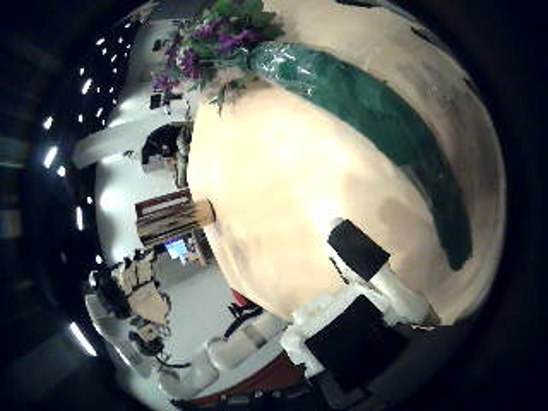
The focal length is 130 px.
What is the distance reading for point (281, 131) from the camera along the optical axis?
157 millimetres

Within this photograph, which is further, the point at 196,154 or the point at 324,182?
the point at 196,154

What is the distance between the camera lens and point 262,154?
19.6 centimetres

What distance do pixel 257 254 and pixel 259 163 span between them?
20.8 cm

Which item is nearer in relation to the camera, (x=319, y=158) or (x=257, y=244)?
(x=319, y=158)

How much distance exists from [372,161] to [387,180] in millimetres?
22

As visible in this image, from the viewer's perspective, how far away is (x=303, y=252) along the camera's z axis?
0.612 ft

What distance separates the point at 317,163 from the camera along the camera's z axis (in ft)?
0.444

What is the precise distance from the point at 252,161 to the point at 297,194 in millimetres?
102

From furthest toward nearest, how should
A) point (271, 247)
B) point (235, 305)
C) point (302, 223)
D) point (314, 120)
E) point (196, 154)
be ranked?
1. point (235, 305)
2. point (196, 154)
3. point (271, 247)
4. point (302, 223)
5. point (314, 120)

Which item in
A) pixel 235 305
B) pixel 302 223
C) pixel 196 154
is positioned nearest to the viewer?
pixel 302 223

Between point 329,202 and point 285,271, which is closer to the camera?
point 329,202

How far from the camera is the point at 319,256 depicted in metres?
0.167

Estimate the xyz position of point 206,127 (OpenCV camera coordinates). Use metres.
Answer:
(-0.191, -0.230, 0.346)

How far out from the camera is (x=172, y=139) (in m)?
1.687

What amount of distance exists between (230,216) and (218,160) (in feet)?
0.516

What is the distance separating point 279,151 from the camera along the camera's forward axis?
170 millimetres

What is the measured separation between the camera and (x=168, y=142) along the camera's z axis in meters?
1.652

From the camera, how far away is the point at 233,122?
233mm

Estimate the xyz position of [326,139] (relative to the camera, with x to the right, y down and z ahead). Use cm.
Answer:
(5.9, -6.4, 12.0)

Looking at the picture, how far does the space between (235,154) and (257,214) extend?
0.130 meters

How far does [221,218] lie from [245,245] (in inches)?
5.49

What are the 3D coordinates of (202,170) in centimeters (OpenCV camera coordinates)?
(-24.6, -12.0, 45.5)
